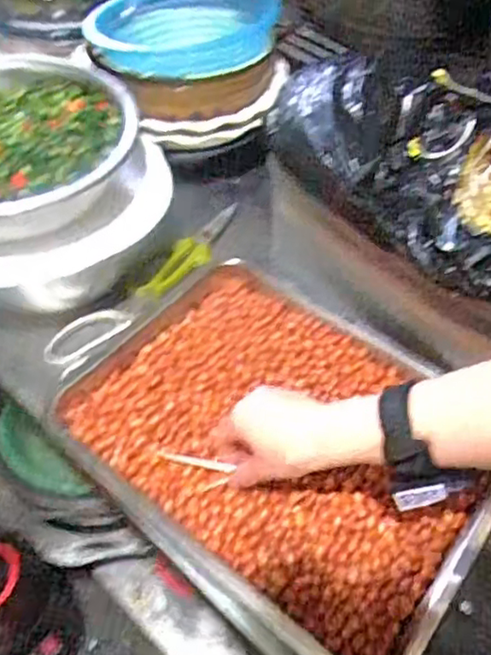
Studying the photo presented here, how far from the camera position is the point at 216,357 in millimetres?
681

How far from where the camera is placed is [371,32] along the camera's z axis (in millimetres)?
843

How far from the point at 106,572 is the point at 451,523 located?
2.669 ft

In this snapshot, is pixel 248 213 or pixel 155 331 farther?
pixel 248 213

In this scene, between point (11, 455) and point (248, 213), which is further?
point (11, 455)

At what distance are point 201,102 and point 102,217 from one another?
201 mm

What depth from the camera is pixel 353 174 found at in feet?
1.773

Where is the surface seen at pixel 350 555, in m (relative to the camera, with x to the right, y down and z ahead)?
(0.090, 0.193, 0.561)

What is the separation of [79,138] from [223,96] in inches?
8.15

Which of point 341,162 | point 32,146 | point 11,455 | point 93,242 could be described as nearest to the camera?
point 341,162

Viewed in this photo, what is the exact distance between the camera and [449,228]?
1.646 ft

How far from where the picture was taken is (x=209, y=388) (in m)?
0.662

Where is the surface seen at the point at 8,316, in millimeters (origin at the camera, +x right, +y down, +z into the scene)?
(-262, -14, 730)

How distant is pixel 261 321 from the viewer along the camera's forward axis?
2.345 feet

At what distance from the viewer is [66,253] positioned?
0.685m

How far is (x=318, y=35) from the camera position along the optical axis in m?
0.860

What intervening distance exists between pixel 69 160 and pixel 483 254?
1.328 ft

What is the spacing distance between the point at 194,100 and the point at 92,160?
188mm

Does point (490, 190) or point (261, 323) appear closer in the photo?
point (490, 190)

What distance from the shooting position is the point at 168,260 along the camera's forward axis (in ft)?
2.630

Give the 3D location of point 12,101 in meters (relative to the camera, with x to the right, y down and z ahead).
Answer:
(-0.262, -0.255, 0.719)

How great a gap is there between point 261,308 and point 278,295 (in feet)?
0.083

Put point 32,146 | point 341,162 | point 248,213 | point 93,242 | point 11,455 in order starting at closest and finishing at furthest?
point 341,162, point 32,146, point 93,242, point 248,213, point 11,455
